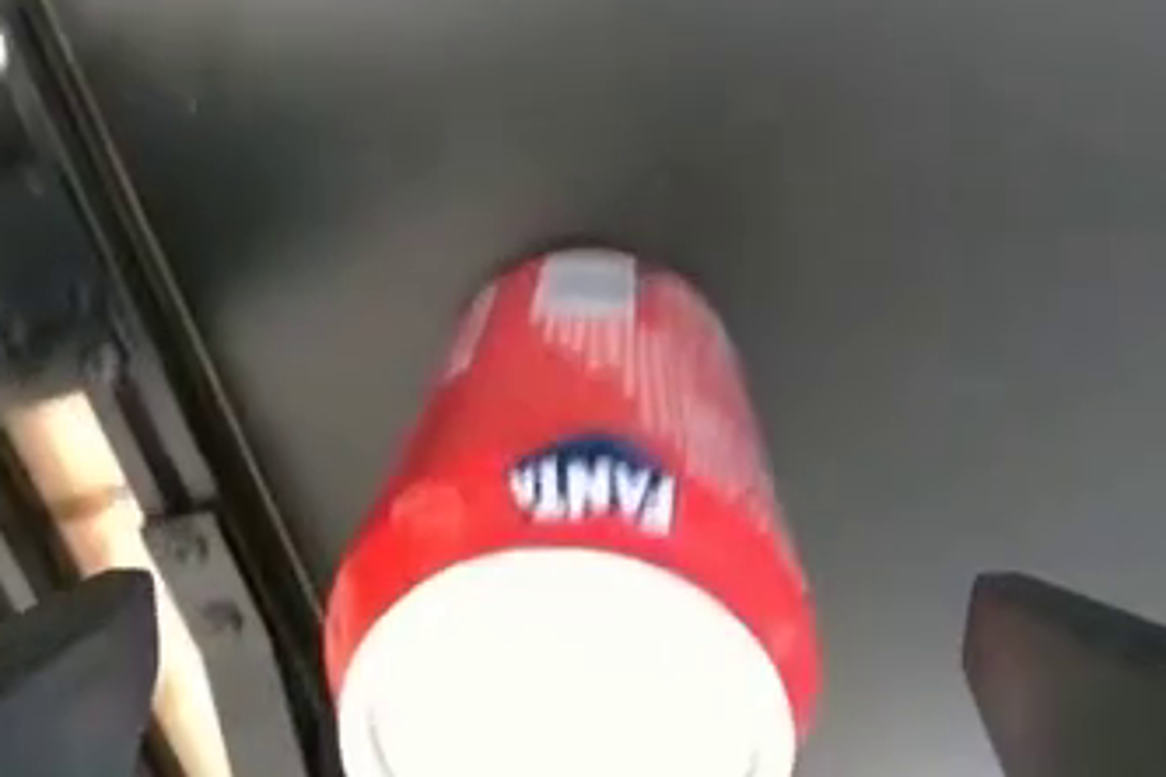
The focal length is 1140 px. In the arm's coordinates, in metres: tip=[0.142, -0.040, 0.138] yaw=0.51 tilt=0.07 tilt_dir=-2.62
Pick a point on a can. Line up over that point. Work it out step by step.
Can: at (572, 621)
Spot straight below the gripper: (557, 492)
Offset right in the image ≈ 0.001 m
Offset up in the image ≈ -0.012 m
Image right, in the arm's axes = (cos(yaw), sin(yaw)) = (cos(0.51), sin(0.51)) = (0.873, 0.488)
Image up, in the arm's axes = (-sin(yaw), cos(yaw)) = (-0.488, 0.873)
Move = offset right × image right + offset up × image up = 0.001 × (0.873, 0.488) + (-0.012) × (-0.488, 0.873) = (0.007, -0.010) m
Target = tip + move = (0.142, -0.040) + (0.007, -0.010) = (0.149, -0.050) m
Length of the move = √(0.007² + (-0.010)²) = 0.012 m
Lined up already (within 0.02 m)? 0.012 < 0.02, so yes
